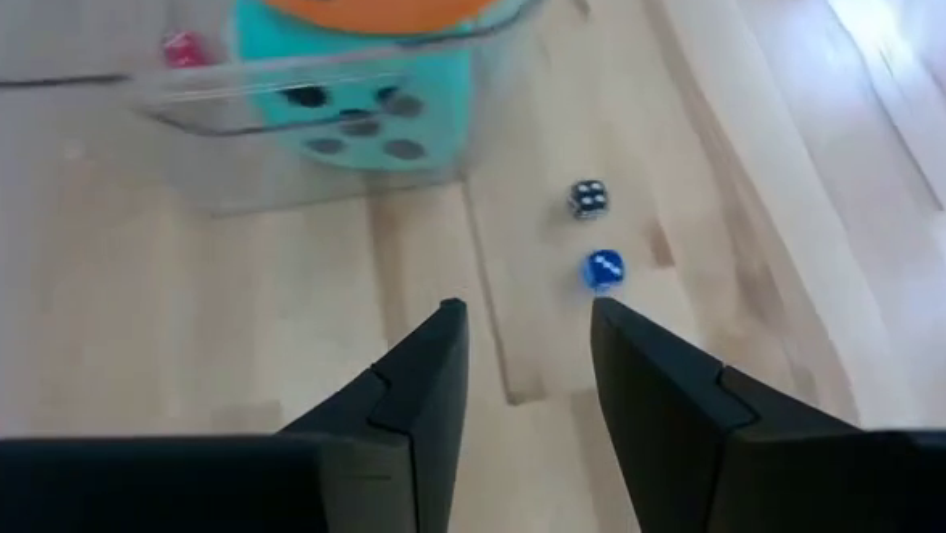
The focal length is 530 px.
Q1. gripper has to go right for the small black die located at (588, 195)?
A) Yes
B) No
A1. A

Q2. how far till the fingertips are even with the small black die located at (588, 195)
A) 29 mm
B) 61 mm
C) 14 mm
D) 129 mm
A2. D

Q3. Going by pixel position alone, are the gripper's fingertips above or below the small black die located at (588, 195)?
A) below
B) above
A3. A

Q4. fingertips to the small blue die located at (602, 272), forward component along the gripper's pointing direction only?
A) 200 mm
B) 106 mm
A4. B

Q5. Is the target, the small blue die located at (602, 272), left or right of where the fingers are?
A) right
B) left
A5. A

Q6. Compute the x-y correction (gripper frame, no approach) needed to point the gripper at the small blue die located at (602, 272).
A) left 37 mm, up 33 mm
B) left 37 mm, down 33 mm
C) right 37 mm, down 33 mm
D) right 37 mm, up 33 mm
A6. C

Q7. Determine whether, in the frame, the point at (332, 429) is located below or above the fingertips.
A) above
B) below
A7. B

